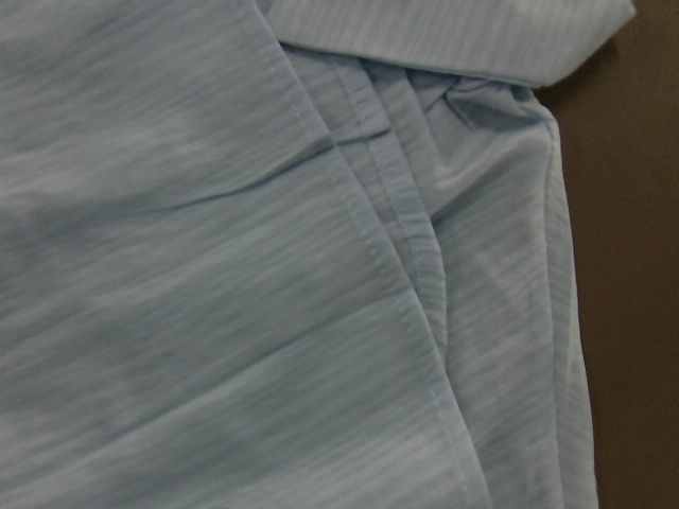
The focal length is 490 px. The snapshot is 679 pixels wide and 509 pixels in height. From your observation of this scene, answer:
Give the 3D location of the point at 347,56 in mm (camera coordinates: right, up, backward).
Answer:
(2, 67, -167)

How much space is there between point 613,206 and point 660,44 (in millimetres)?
61

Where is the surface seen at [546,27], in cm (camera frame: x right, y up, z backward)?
(7.0, 7.7, -16.7)

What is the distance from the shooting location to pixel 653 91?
17.0 cm

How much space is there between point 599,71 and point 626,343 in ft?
0.308

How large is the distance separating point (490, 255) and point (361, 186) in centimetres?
4.9

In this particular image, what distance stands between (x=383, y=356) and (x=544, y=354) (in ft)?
0.175

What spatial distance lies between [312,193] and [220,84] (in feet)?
0.159

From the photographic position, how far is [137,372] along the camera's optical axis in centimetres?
15.8

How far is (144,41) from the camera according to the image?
0.545 feet

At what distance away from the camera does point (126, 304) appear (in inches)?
6.27

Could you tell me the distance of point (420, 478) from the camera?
0.512 feet

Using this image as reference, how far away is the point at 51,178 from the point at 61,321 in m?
0.047

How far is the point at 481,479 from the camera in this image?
6.10 inches

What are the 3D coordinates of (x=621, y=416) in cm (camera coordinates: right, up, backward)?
(9.3, -5.4, -16.3)

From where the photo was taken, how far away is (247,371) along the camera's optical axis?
15.9 cm

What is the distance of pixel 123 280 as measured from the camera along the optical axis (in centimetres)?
16.0

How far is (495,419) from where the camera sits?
158 millimetres
